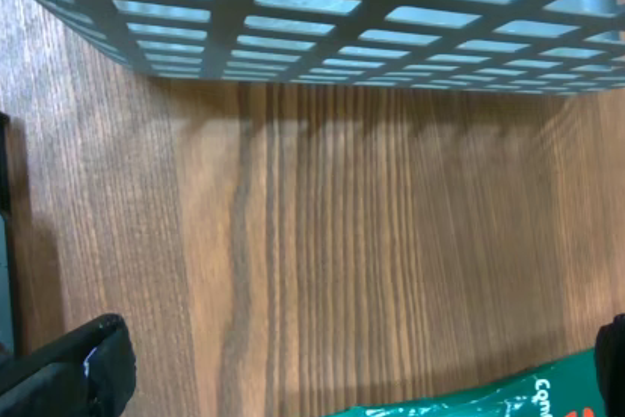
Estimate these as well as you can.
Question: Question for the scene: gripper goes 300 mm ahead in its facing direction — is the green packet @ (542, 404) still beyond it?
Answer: no

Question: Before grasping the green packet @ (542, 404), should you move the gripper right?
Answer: yes

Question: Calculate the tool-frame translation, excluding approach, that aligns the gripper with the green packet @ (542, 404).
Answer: 122 mm to the right, 230 mm down

